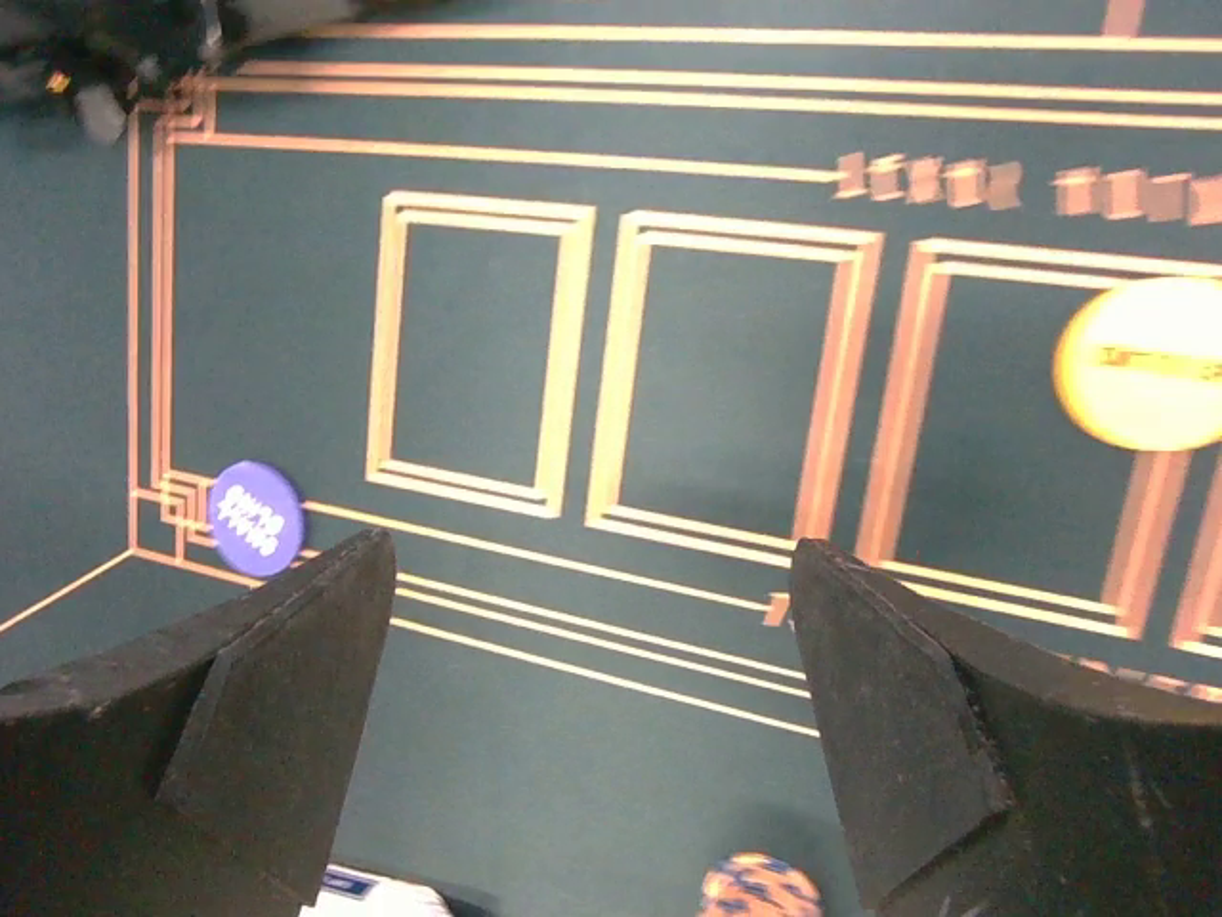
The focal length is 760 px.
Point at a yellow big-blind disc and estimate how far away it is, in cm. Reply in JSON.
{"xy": [1138, 354], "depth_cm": 20.9}
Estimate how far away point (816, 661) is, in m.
0.134
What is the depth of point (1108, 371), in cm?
21.2
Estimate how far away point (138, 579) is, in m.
0.341
